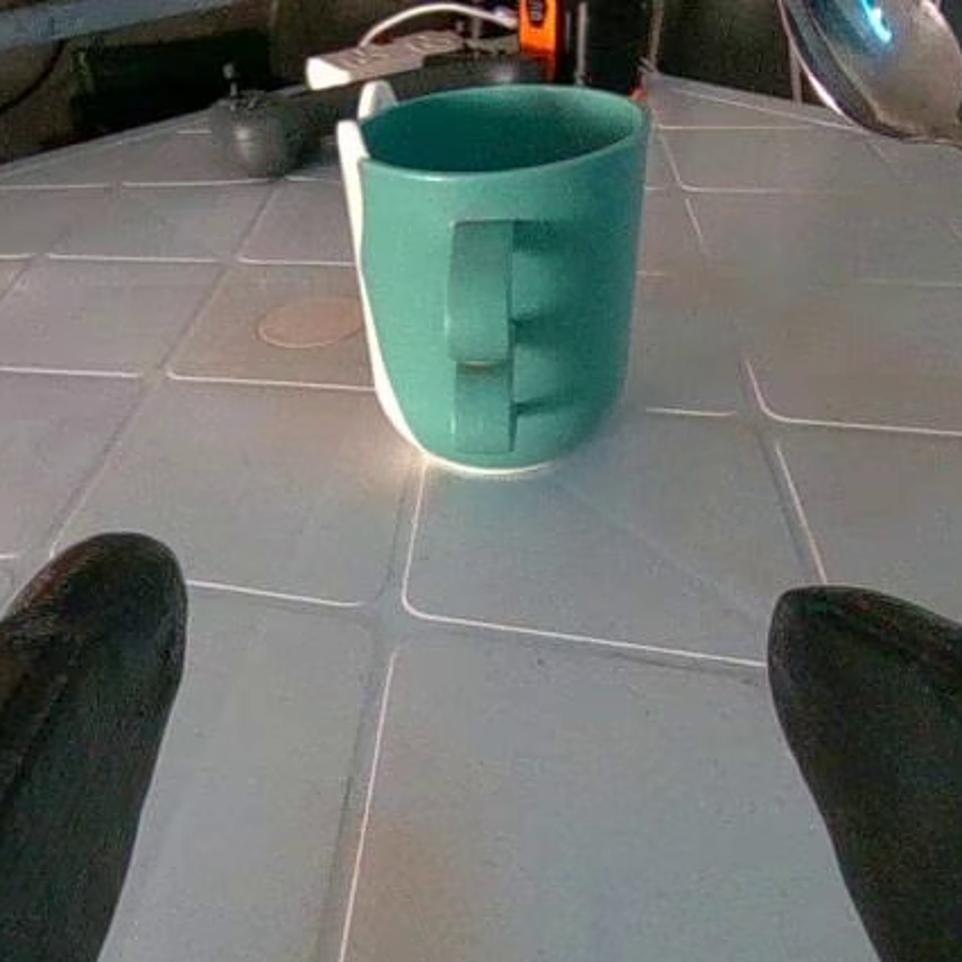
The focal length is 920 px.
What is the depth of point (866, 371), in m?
0.30
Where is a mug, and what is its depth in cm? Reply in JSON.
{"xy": [493, 197], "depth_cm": 21.4}
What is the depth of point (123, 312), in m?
0.39
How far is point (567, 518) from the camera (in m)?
0.25
